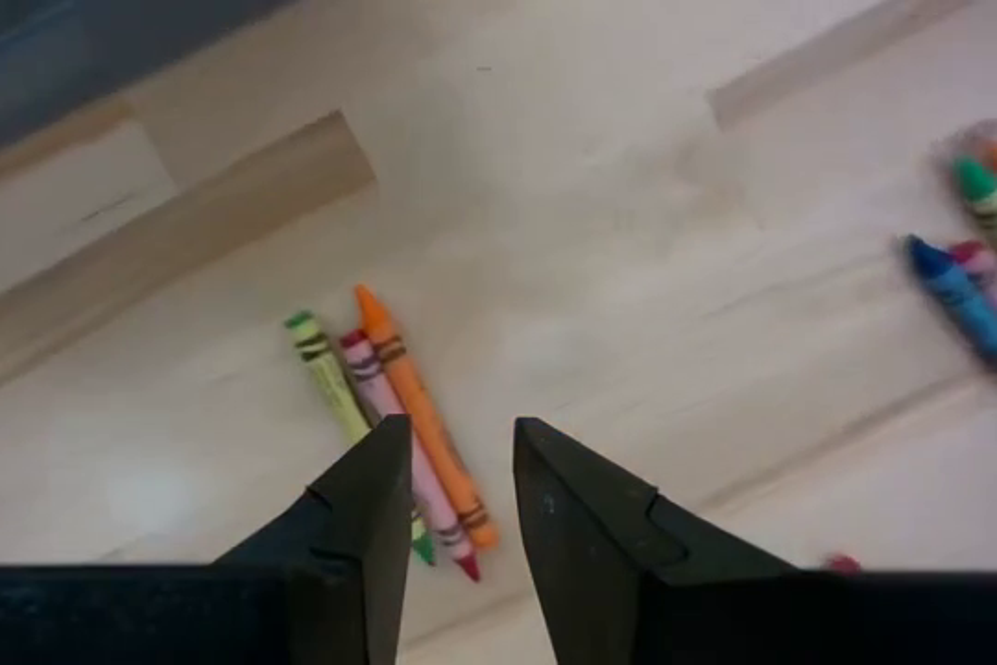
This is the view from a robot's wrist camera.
(1) Gripper yanks the blue crayon at pixel (946, 279) sideways, camera view: which way does it go, left or right? Answer in JSON.
Solution: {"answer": "left"}
(2) If this photo were printed on thin paper and viewed from the printed side, on which side would the blue crayon at pixel (946, 279) be: left or right? Answer in JSON.
Solution: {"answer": "right"}
